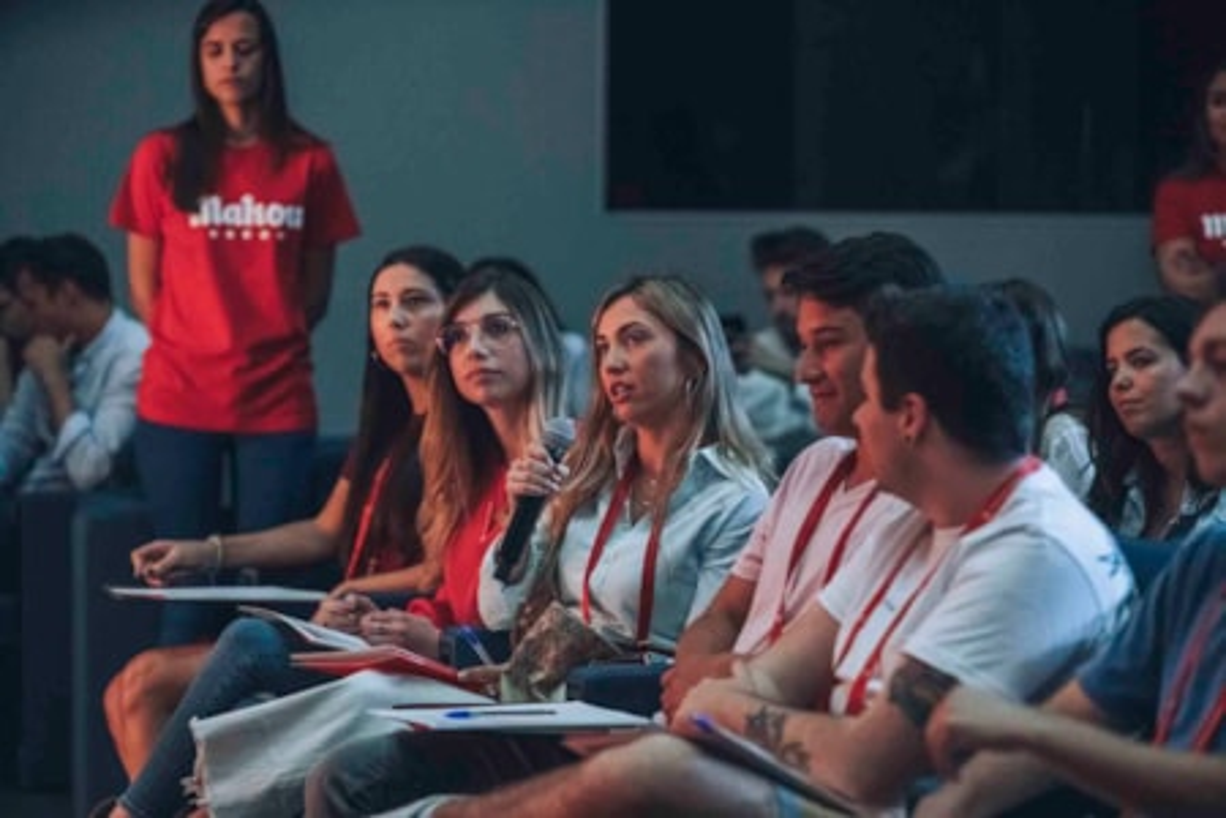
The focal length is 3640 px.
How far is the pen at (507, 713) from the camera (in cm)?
520.1
